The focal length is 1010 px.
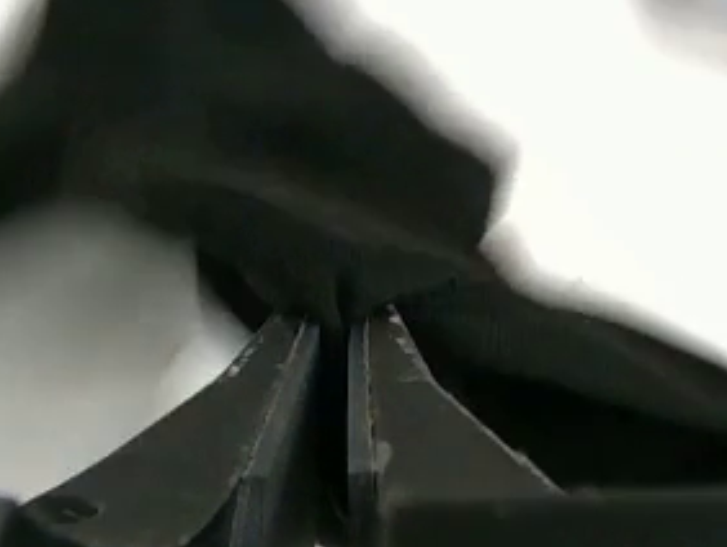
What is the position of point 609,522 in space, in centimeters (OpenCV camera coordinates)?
(0.8, 0.8, 3.4)

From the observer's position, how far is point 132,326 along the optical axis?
36.9 centimetres

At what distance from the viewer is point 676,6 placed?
64.3 centimetres

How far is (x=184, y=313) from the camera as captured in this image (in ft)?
1.257

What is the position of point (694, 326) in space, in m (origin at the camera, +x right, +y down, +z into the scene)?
(0.188, 0.030, 0.572)

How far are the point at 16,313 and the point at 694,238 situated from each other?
0.402 meters

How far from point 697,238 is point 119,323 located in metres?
0.368

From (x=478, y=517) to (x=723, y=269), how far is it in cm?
60.7

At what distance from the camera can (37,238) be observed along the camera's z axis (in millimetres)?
356

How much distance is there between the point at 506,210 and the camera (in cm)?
50.2

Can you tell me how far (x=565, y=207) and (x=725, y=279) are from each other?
0.137m

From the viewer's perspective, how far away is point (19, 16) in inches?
14.57

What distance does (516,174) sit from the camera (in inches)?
20.17

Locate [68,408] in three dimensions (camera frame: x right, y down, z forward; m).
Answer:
(-0.101, 0.046, 0.349)

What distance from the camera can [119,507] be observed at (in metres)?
0.076

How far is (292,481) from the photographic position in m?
0.084
